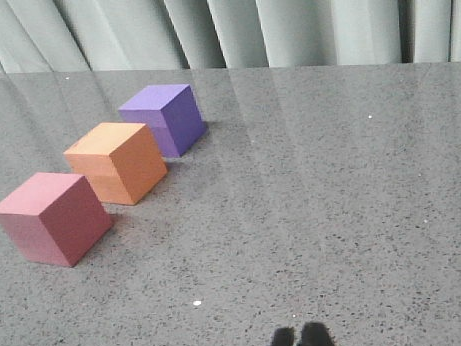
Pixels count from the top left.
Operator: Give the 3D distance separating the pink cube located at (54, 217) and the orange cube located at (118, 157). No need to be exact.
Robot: 9cm
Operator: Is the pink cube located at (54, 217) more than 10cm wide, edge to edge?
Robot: no
